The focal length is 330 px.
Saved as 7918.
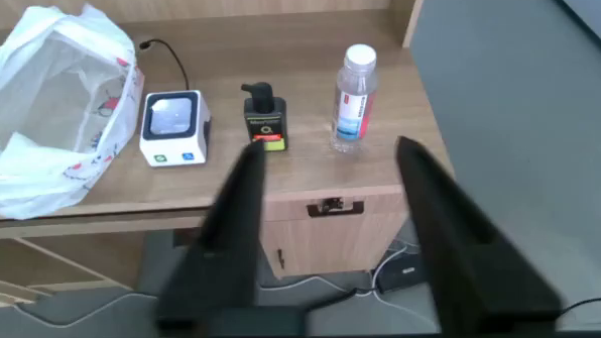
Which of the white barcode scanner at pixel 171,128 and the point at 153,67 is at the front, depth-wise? The white barcode scanner at pixel 171,128
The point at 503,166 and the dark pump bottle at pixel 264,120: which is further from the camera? The point at 503,166
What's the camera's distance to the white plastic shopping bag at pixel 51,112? 22.1 in
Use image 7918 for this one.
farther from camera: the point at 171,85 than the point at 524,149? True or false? False
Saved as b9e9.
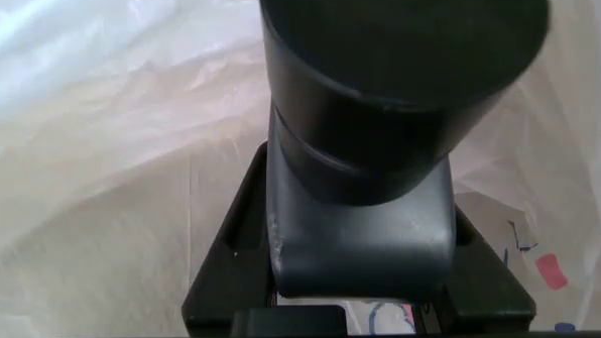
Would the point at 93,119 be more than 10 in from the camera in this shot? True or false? False
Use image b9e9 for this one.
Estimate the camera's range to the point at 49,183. 6.3 in
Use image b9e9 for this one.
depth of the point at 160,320 6.1 in
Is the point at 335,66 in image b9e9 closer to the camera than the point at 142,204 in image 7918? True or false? True
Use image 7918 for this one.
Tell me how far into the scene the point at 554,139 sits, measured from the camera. 57.9 in
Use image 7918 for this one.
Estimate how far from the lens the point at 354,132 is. 20.3 in
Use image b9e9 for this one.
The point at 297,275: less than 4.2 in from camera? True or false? True
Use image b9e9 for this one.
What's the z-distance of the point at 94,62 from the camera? 7.1 in
